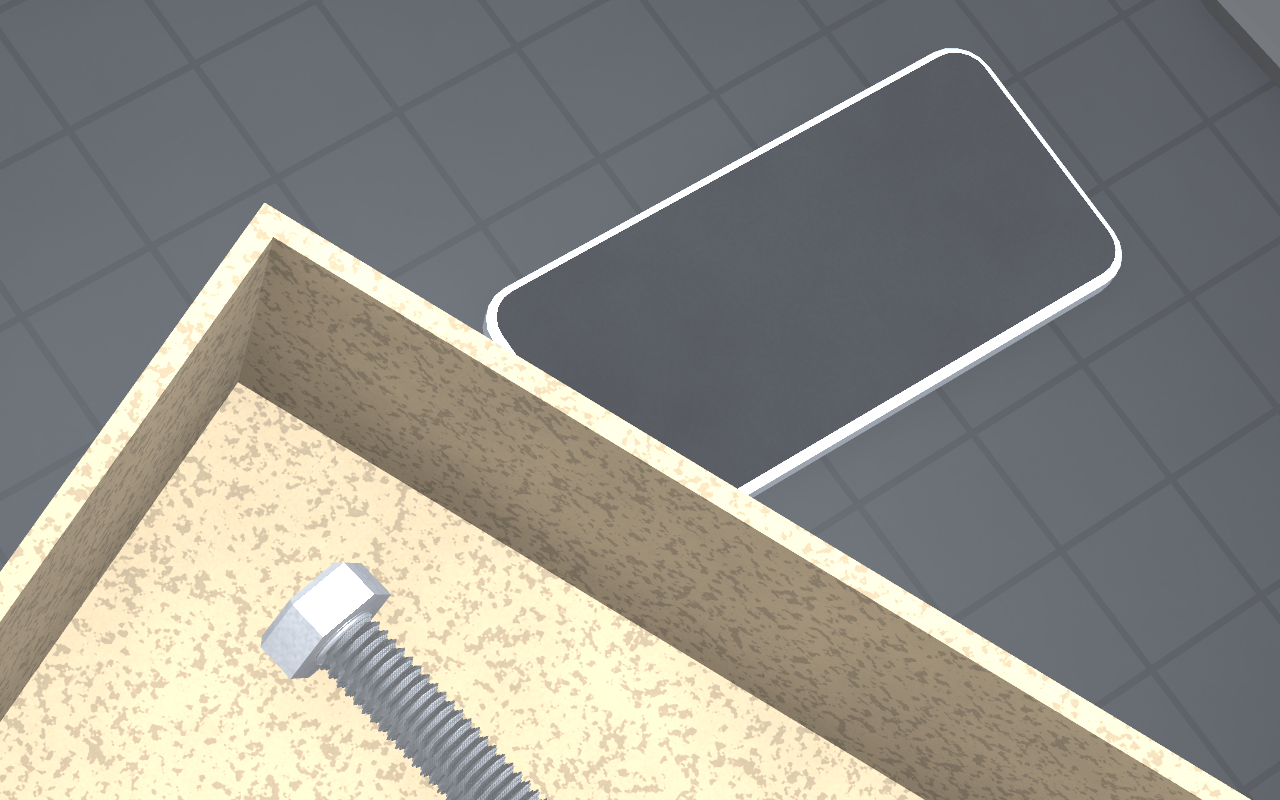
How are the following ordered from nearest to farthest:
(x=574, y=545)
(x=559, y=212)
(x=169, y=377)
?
1. (x=169, y=377)
2. (x=574, y=545)
3. (x=559, y=212)

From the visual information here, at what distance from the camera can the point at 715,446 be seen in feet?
2.77

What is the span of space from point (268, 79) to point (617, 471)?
150 millimetres

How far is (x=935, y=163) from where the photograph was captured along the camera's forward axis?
88.3 cm

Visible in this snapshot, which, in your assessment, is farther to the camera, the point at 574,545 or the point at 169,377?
the point at 574,545

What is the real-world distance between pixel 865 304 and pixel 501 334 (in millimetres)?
84

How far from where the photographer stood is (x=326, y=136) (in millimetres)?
865

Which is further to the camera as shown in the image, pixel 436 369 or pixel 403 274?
pixel 403 274

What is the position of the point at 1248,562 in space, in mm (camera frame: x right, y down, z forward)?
(137, 37, 867)

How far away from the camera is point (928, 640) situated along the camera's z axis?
76.4cm

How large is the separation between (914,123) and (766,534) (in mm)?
157

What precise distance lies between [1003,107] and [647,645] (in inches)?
6.32

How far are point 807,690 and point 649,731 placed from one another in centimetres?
3.6

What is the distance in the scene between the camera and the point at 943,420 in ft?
2.84

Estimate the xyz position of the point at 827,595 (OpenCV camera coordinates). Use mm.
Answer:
(38, 39, 771)

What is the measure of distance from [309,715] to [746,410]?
4.74 inches

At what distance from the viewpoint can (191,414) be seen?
799 millimetres

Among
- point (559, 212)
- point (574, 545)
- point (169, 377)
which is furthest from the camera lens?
point (559, 212)

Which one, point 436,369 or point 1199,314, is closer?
point 436,369

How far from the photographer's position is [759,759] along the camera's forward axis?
0.82 m

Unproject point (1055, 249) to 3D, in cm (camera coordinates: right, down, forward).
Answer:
(9.5, -3.4, 88.0)

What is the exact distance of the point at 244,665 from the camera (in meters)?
0.81

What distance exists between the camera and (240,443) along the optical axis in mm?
828
